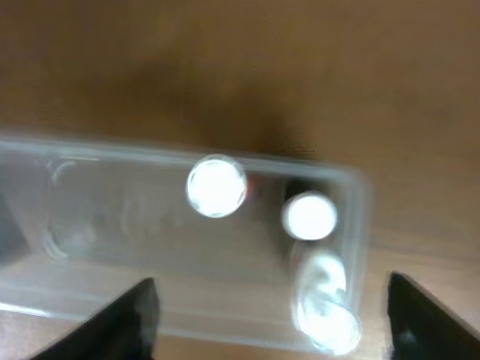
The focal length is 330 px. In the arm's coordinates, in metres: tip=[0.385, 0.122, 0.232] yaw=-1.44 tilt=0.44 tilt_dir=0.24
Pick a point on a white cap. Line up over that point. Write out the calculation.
White cap: pixel (308, 217)
Going straight down, the gripper lands at: (273, 212)
Error right in the picture ≈ 0.025 m
Error up in the picture ≈ 0.009 m
Picture right, in the arm's axes = (cos(yaw), sin(yaw)) = (cos(-1.44), sin(-1.44)) = (0.130, -0.991)
Picture up, in the arm's axes = (-sin(yaw), cos(yaw)) = (0.991, 0.130)
Move = error right · picture right + error up · picture up = 0.025 · (0.130, -0.991) + 0.009 · (0.991, 0.130) = (0.012, -0.024) m
New position = tip + move = (0.385, 0.122) + (0.012, -0.024) = (0.397, 0.098) m
Distance to move = √(0.012² + (-0.024)²) = 0.027 m
Lined up already (within 0.02 m)? 0.027 ≥ 0.02, so no
